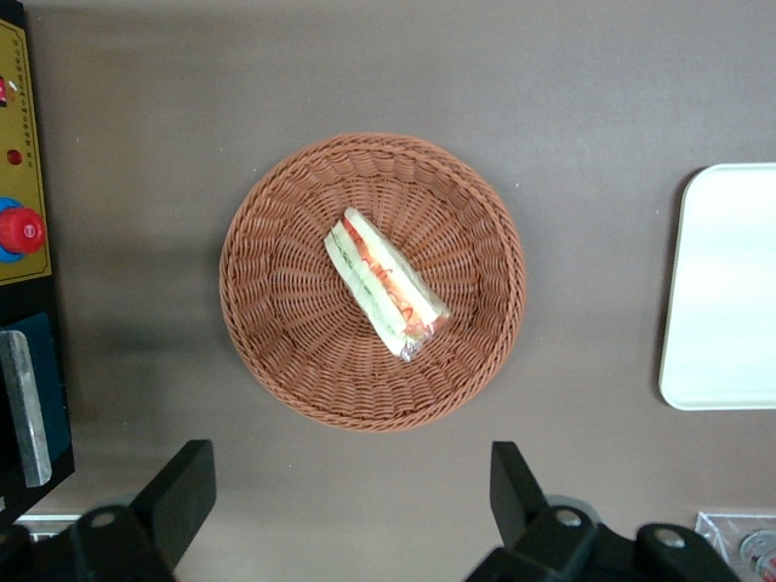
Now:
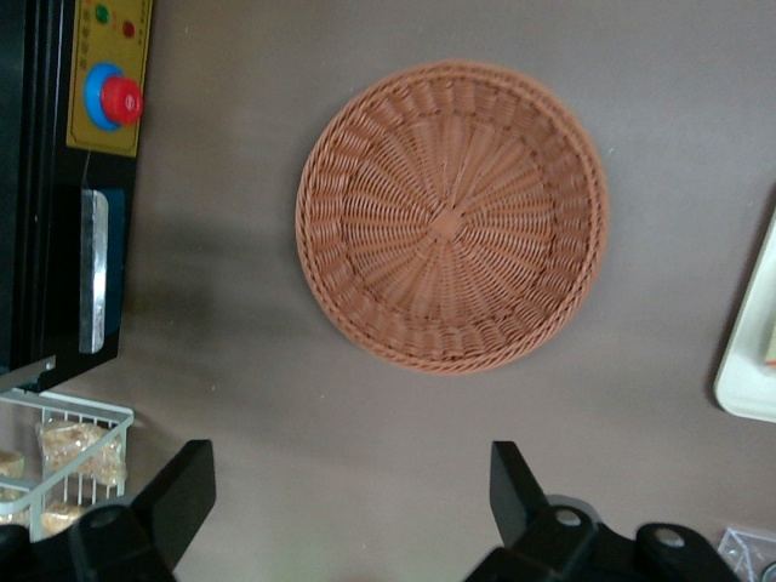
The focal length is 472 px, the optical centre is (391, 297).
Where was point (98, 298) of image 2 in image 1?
[37, 433]
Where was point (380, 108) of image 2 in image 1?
[283, 189]
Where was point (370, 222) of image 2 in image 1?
[299, 295]
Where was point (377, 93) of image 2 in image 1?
[276, 178]
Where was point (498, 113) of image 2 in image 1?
[400, 172]
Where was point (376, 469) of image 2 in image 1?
[357, 524]
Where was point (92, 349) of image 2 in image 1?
[41, 481]
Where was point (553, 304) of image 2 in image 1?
[489, 345]
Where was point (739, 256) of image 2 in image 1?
[656, 262]
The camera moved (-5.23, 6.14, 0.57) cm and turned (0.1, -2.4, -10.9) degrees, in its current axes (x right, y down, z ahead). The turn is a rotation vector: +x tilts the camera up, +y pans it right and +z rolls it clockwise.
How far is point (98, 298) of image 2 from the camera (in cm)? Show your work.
Match in image 1: (37, 433)
Lens distortion: small
With the camera's turn undone = (37, 433) rotated by (-0.1, 2.4, 10.9) degrees = (48, 364)
Shift in y = 364 - 298 = 66 px
Pixels from centre = 364 - 297 = 67 px
Depth = (focal length × move down - pixels from centre × move ahead) / shift = (472 × 6.14 - 67 × 0.57) / 66 = (2898.08 - 38.19) / 66 = 2859.89 / 66 = 43.3 cm
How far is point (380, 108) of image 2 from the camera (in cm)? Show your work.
Match in image 1: (283, 189)
Lens distortion: small
With the camera's turn undone = (283, 189) rotated by (-0.1, 2.4, 10.9) degrees = (326, 174)
Shift in y = 174 - 108 = 66 px
Pixels from centre = 174 - 297 = -123 px
Depth = (focal length × move down - pixels from centre × move ahead) / shift = (472 × 6.14 - (-123) × 0.57) / 66 = (2898.08 - (-70.11)) / 66 = 2968.19 / 66 = 45.0 cm
